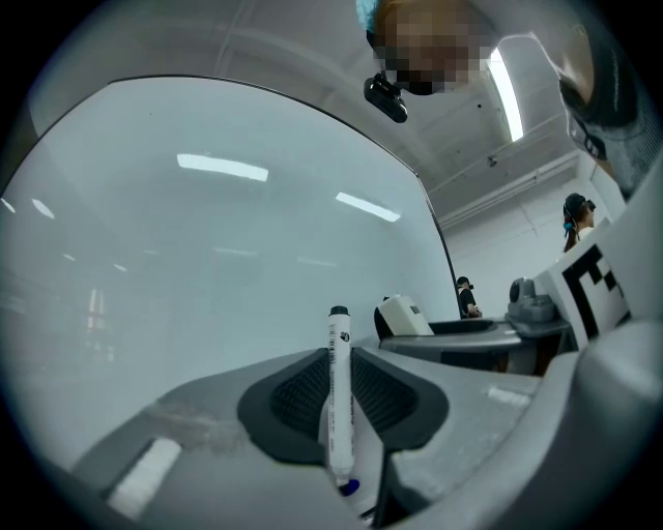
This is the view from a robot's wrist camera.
So how far away from us is the board near (188, 260) in this picture? In m, please. Answer: 0.105
So how far is the board near (188, 260) from the marker near (339, 394)? In m, please. Answer: 0.160
Pixel (271, 282) to pixel (279, 266), how far? In m, please. Answer: 0.018
Need to know the nearer one: pixel (409, 271) or pixel (222, 316). Answer: pixel (222, 316)
From the viewpoint of this shot, is the marker near (339, 394) under 0.06 meters away? (yes/no) Answer: No
Range to pixel (279, 266)? In m, please. Answer: 0.150
What's the distance from my viewpoint to pixel (311, 162)? In m, please. Answer: 0.219
